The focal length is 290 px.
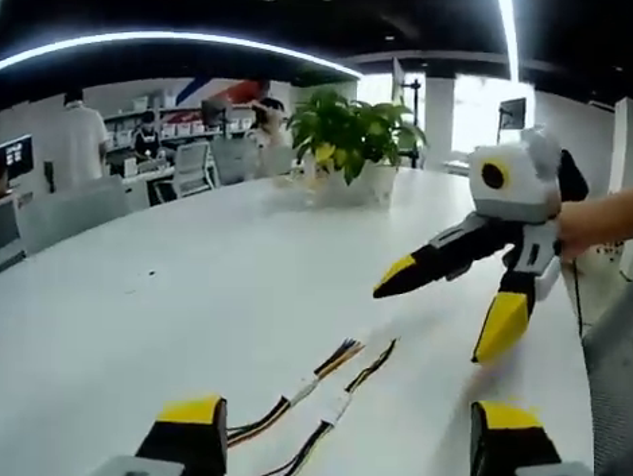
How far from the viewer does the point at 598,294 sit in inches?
58.54

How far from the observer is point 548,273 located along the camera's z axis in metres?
0.148

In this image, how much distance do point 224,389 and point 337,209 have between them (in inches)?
22.87

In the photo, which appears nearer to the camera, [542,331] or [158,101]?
[542,331]

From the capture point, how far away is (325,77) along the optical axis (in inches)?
211.83

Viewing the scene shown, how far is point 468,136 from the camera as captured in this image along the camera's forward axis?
13.879 ft

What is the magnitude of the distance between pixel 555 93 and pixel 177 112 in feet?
21.201

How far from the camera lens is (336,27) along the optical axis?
136.72 inches

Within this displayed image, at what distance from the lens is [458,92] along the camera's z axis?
4.206 meters

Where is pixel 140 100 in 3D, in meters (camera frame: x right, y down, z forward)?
(-3.123, -2.445, 3.832)

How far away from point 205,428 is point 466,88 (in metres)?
5.569

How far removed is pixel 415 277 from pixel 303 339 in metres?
0.132

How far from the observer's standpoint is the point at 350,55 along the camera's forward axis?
4.475 m

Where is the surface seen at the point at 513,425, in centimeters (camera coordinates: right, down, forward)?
(6.8, 6.5, 6.5)

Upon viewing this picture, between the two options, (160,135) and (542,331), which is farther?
(160,135)

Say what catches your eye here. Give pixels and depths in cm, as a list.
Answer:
- white table [169, 287]: 37.5 cm
- potted plant [354, 142]: 68.1 cm

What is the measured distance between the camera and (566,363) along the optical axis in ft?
0.607

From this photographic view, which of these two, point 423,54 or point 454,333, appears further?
point 423,54
